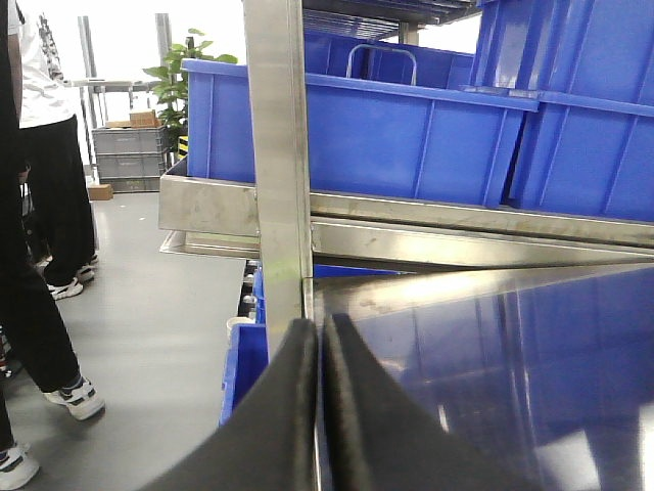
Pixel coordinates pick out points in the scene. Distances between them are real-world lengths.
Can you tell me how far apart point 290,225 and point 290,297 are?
3.77 inches

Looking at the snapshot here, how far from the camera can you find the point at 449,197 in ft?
2.29

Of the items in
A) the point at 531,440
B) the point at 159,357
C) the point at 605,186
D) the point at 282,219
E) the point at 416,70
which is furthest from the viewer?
the point at 159,357

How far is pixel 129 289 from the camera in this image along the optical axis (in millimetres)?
2361

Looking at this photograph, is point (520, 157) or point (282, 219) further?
point (520, 157)

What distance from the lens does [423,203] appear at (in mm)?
664

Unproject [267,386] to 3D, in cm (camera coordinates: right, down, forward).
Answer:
(-0.8, 2.8, 8.7)

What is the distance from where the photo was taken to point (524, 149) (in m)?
0.72

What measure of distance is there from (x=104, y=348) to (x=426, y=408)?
5.808 ft

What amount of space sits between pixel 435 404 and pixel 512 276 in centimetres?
29.0

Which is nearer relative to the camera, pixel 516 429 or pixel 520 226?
pixel 516 429

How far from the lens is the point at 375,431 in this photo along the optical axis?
0.07m

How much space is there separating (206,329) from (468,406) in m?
1.73

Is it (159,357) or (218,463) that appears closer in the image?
(218,463)

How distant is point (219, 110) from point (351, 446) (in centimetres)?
63.9

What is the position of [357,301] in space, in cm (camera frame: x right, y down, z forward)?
(4.6, 8.7, 56.8)

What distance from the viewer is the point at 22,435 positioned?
57.57 inches

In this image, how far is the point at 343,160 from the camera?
0.68m

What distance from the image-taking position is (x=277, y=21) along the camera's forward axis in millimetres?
552

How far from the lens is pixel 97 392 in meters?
1.65

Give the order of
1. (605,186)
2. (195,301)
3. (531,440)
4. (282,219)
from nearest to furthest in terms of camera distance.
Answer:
(531,440) → (282,219) → (605,186) → (195,301)

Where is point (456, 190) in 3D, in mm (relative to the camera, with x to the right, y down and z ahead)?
(191, -46, 694)

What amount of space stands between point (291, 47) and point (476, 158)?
0.29 meters
